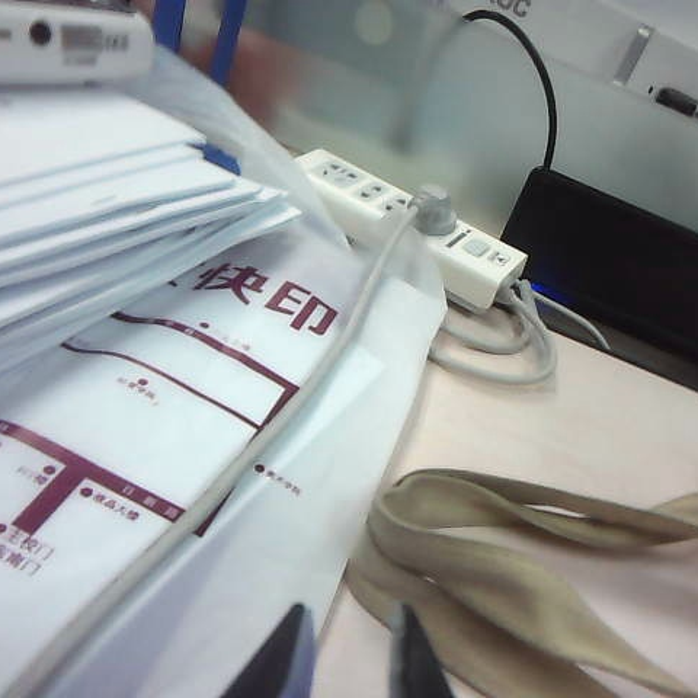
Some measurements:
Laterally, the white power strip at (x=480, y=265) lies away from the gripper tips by 0.051 m to the right.
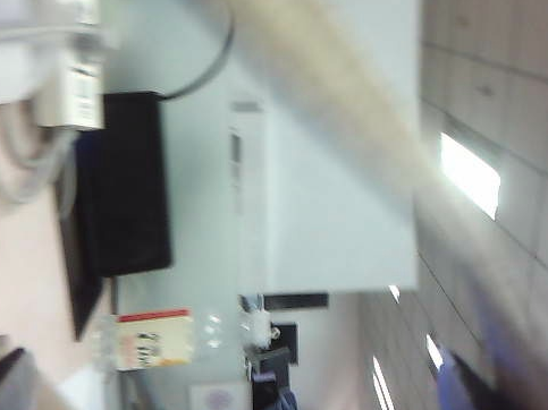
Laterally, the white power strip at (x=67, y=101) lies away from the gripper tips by 0.172 m to the left.
